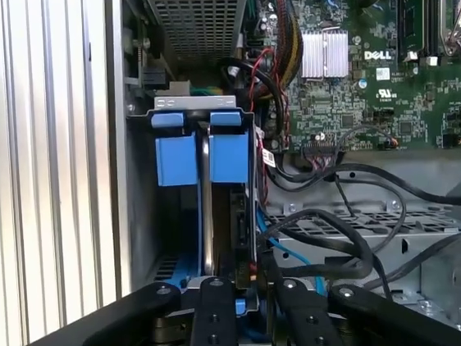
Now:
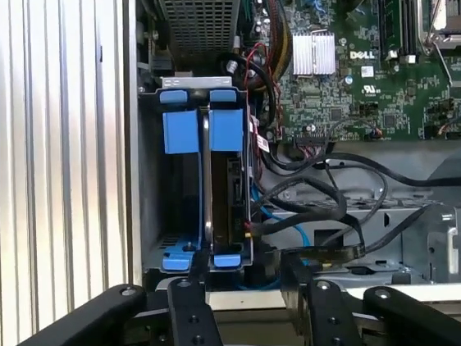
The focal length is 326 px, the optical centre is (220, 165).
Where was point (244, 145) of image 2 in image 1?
[250, 174]
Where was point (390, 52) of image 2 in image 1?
[410, 53]
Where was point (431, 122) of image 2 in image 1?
[450, 130]
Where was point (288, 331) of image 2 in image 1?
out of view
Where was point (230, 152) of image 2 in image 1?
[234, 184]
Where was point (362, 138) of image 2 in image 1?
[376, 148]
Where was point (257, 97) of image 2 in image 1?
[263, 106]
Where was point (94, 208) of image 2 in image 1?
[85, 222]
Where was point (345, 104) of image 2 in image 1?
[358, 110]
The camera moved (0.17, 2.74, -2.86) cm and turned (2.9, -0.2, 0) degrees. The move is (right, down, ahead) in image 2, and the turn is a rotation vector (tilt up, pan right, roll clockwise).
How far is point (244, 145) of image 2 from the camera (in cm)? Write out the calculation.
In image 1: (250, 174)
Lens distortion: small
Corrected for the turn = (250, 174) rotated by (-2.9, 0.2, 0) degrees = (251, 191)
Parallax in y = 191 - 145 = 46 px
Pixels from centre = 191 - 165 = 26 px
Depth = (focal length * move down - pixels from centre * move ahead) / parallax = (326 * 2.74 - 26 * (-2.86)) / 46 = (893.24 - (-74.36)) / 46 = 967.6 / 46 = 21.0 cm
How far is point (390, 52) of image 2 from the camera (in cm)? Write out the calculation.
In image 1: (410, 53)
Lens distortion: small
Corrected for the turn = (410, 53) rotated by (-2.9, 0.2, 0) degrees = (408, 71)
Parallax in y = 71 - 52 = 19 px
Pixels from centre = 71 - 165 = -94 px
Depth = (focal length * move down - pixels from centre * move ahead) / parallax = (326 * 2.74 - (-94) * (-2.86)) / 19 = (893.24 - 268.84) / 19 = 624.4 / 19 = 32.9 cm
